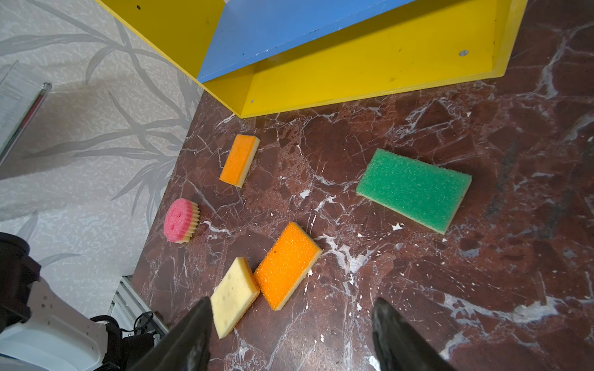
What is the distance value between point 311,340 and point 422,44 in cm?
45.0

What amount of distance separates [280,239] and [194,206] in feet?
0.997

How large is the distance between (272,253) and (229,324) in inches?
5.18

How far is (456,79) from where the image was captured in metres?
0.289

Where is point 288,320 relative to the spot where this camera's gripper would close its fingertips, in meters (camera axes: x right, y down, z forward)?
(-0.003, 0.144, 0.231)

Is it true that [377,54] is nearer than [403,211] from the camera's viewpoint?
No

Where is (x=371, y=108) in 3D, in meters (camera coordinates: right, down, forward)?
(0.140, -0.125, 0.358)

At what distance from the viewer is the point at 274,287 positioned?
0.334 m

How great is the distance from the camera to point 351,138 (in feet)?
1.185

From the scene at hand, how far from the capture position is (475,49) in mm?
281

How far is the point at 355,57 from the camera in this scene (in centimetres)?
39.5

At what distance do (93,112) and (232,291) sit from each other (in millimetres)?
634

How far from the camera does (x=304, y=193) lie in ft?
1.250

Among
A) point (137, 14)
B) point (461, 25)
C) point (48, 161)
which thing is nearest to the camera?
point (461, 25)

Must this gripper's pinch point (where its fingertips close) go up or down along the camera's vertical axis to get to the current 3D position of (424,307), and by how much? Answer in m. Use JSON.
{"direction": "down", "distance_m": 0.079}

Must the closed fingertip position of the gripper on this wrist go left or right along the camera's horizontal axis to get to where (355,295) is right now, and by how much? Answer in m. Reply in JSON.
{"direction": "right", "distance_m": 0.089}

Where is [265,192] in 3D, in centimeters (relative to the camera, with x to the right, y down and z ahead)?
(-5.2, 1.1, 43.8)

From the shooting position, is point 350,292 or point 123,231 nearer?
point 350,292

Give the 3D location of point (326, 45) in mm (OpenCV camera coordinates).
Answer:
(79, -284, 449)

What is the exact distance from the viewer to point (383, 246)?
0.926 feet

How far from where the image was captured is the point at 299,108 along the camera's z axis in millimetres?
452

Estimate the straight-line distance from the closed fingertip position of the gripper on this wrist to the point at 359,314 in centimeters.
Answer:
22.7

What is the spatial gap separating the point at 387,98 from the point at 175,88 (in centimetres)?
73.2

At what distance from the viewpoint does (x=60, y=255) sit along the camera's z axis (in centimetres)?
57.0

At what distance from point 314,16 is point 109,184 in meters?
0.714

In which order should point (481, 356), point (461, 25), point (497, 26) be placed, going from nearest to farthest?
point (481, 356)
point (497, 26)
point (461, 25)

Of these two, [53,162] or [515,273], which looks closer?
[515,273]
